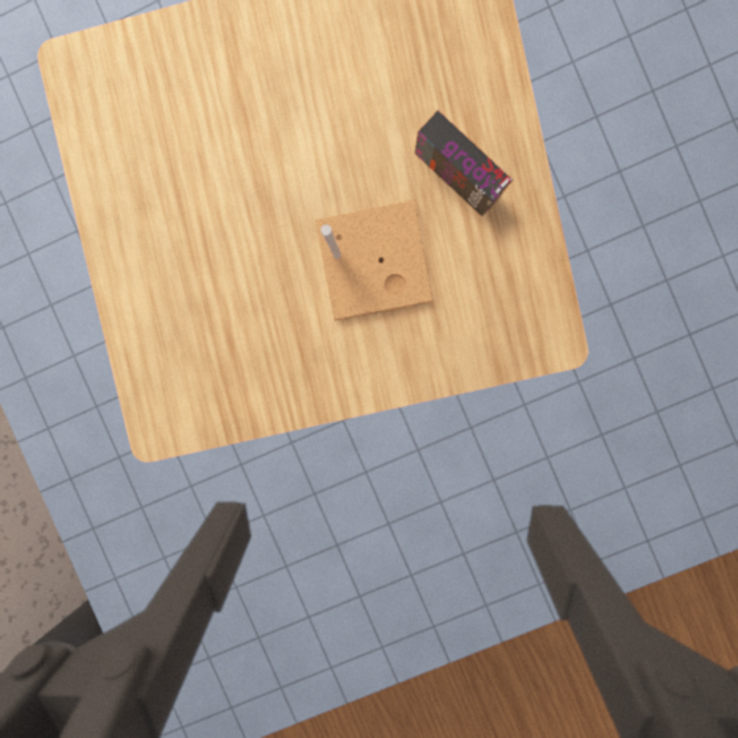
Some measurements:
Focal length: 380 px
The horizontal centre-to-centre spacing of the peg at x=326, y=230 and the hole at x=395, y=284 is 6.0 cm.
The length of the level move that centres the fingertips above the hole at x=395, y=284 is 10.9 cm.
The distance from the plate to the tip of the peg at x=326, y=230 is 6.9 cm.
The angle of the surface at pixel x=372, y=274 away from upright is 90 degrees.
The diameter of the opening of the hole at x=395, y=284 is 2.0 cm.
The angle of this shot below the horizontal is 87 degrees.
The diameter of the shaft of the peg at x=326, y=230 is 0.8 cm.
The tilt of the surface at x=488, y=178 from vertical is 90 degrees.
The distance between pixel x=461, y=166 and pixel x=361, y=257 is 11.2 cm.
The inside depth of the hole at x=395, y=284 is 0.5 cm.
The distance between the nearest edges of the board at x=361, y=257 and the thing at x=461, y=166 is 3.3 cm.
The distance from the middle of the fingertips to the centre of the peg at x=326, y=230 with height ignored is 14.3 cm.
